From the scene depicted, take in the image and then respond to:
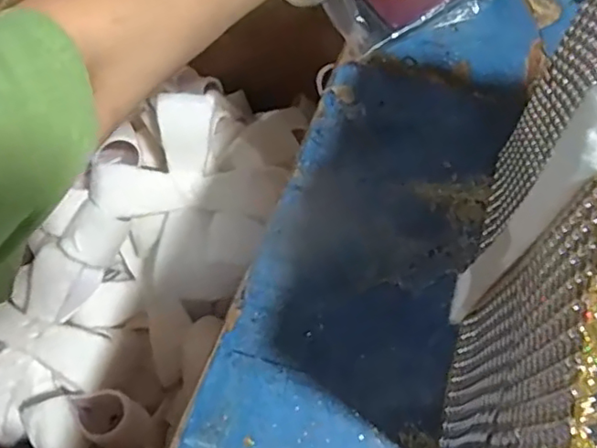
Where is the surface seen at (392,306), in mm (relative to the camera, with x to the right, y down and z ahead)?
(73, 64, 470)

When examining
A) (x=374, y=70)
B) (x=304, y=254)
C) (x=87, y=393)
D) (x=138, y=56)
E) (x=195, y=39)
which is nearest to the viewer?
(x=138, y=56)

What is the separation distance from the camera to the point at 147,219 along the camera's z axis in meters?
0.863

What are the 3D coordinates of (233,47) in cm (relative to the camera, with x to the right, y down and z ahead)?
(-11.8, -32.2, 109.4)

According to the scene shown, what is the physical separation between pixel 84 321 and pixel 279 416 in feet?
1.851

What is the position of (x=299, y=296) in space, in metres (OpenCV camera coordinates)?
(0.001, 0.057, 0.481)

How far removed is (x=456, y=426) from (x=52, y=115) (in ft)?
1.059

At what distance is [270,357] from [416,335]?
11.2 centimetres

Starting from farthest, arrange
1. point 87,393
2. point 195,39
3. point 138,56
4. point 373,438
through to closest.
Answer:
1. point 87,393
2. point 373,438
3. point 195,39
4. point 138,56

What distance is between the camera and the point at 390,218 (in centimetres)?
50.4

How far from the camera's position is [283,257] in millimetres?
495

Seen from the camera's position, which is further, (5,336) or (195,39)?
(5,336)

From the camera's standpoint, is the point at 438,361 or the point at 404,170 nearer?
the point at 438,361

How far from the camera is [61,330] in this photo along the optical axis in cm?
87.0

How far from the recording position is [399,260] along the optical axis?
48.7cm

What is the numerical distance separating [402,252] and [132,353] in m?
0.583

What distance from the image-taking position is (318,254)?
49.5 cm

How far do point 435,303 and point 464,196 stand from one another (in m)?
0.097

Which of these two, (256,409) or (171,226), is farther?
(171,226)

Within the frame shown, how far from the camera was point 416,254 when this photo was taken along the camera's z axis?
488 millimetres

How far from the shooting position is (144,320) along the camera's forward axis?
0.950 metres

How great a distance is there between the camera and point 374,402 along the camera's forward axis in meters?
0.447

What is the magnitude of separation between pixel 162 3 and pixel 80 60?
0.069 meters
